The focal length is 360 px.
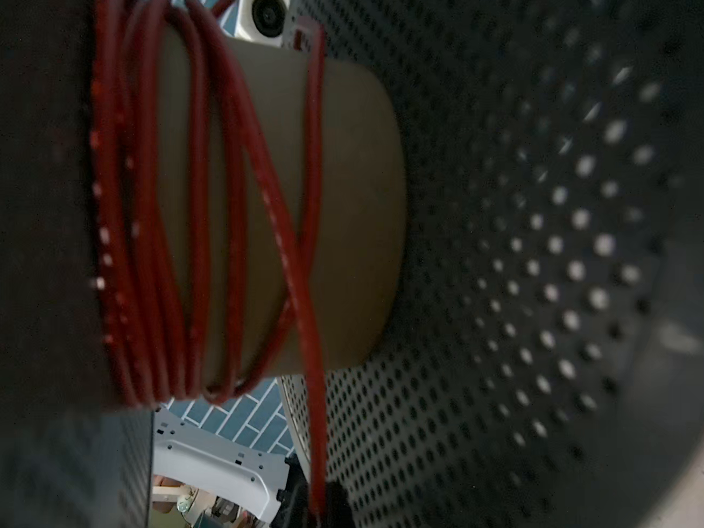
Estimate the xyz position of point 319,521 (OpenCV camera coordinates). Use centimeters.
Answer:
(-0.7, 5.3, 7.6)

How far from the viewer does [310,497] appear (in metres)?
0.082

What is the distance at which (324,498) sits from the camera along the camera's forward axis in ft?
0.266

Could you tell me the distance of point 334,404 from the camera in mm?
120

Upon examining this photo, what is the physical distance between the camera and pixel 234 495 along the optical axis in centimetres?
42.6

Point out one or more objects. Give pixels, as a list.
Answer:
- tan core (349, 190)

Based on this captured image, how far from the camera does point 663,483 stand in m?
0.047

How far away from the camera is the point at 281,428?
0.785 metres

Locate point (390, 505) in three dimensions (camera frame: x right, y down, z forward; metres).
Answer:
(0.010, 0.059, 0.092)

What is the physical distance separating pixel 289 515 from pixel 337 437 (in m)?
0.043

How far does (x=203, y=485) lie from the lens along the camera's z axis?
42.1cm

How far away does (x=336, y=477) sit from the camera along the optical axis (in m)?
0.117
